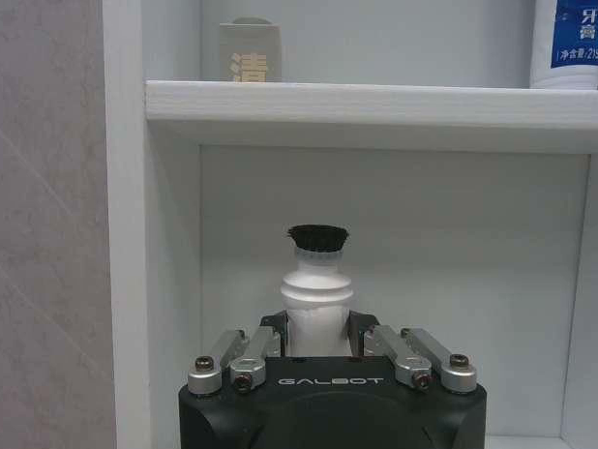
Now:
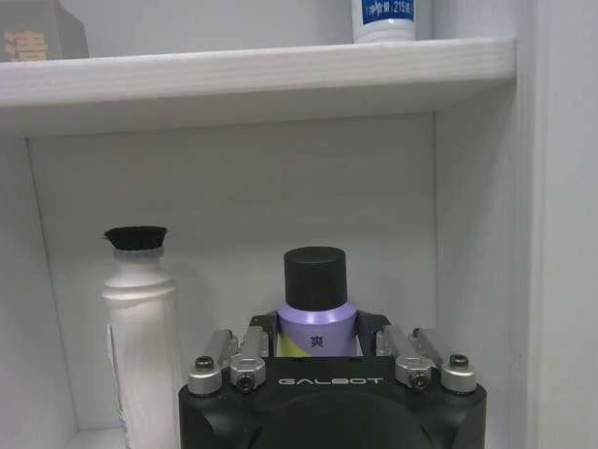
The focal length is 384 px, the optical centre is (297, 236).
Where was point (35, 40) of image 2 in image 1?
[258, 61]
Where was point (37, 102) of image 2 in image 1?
[280, 118]
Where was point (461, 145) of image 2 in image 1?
out of view
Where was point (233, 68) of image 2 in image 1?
[465, 103]
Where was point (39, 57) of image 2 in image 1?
[257, 77]
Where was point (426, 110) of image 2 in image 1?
[585, 152]
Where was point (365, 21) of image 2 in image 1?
[553, 65]
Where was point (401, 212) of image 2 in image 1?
[542, 248]
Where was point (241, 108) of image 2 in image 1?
[432, 137]
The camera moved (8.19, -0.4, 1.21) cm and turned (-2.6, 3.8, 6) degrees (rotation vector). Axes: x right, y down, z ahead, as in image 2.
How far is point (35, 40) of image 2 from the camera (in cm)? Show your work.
Same point in image 1: (258, 61)
Lens distortion: small
Corrected for the turn = (258, 61) rotated by (2.6, -3.8, -6) degrees = (211, 44)
Disparity in x = 211 - 35 = 176 px
Pixels from centre = 211 - 297 = -86 px
Depth = (focal length · move right - pixels from centre · move ahead) / disparity = (384 · 8.19 - (-86) · 1.21) / 176 = (3144.96 - (-104.06)) / 176 = 3249.02 / 176 = 18.5 cm
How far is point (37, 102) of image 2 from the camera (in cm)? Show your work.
Same point in image 1: (280, 118)
Lens distortion: small
Corrected for the turn = (280, 118) rotated by (2.6, -3.8, -6) degrees = (240, 102)
Disparity in x = 240 - 37 = 203 px
Pixels from centre = 240 - 297 = -57 px
Depth = (focal length · move right - pixels from centre · move ahead) / disparity = (384 · 8.19 - (-57) · 1.21) / 203 = (3144.96 - (-68.97)) / 203 = 3213.93 / 203 = 15.8 cm
